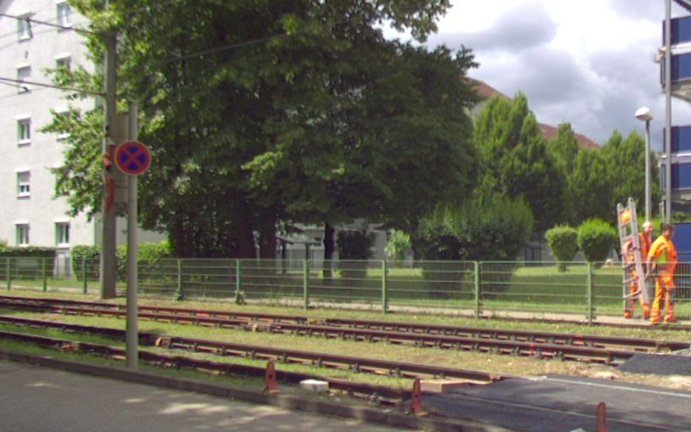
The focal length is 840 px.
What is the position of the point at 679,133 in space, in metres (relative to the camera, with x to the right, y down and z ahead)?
(8.54, -2.07, 20.66)

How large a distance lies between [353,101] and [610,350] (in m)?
14.1

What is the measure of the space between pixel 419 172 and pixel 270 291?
5.64 meters

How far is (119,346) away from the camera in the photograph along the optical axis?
12.6m

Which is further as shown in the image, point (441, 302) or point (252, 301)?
point (252, 301)

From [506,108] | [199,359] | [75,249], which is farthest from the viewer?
[506,108]

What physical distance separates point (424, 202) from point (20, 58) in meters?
30.4

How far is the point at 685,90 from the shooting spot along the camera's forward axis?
2099cm

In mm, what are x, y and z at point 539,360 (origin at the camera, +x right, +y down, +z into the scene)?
(2681, 1936, 11323)

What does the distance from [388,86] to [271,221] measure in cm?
601

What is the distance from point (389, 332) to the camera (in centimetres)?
1383

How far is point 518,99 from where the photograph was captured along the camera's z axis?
63.2 metres

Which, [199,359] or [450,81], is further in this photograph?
[450,81]

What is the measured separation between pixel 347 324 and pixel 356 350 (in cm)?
362

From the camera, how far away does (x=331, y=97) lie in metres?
22.7

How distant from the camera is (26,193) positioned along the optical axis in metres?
47.7

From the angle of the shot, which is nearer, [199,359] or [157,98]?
[199,359]

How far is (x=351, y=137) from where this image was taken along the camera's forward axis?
25108 millimetres

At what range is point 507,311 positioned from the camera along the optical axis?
58.9ft

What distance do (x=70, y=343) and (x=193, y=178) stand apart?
35.4 ft

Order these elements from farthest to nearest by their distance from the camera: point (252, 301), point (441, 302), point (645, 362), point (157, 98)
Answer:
point (157, 98) > point (252, 301) > point (441, 302) > point (645, 362)

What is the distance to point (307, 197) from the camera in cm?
2271

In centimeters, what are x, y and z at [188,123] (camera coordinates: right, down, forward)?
(-490, -283, 2763)
